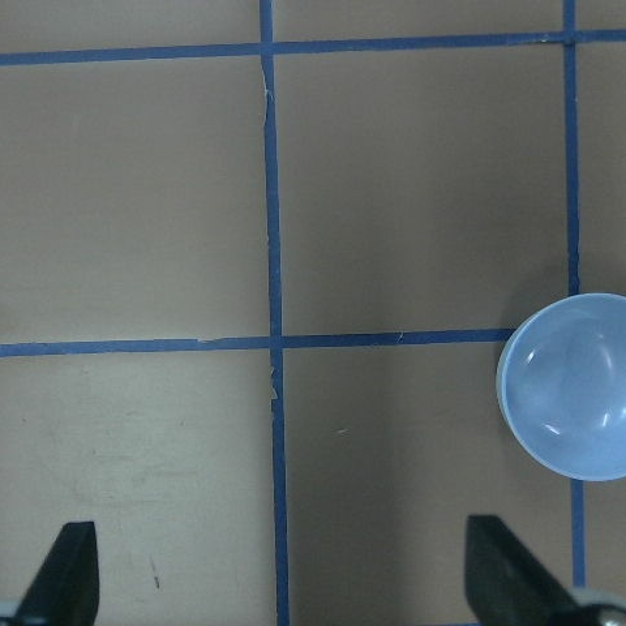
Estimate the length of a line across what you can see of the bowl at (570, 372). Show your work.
Real span: about 12.9 cm
Opposite edges: (570, 298), (570, 476)
Span in the image = 476 - 298 = 178 px
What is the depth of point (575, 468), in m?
0.440
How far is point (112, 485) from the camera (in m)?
0.497
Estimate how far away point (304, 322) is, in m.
0.492
